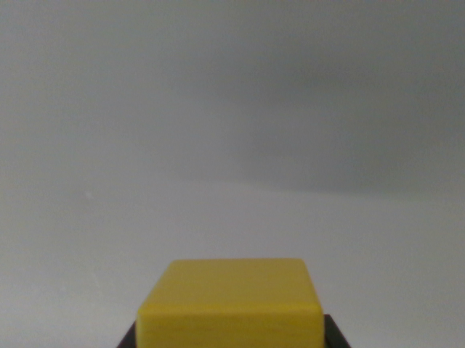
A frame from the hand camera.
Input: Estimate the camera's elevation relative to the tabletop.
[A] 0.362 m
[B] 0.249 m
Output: B
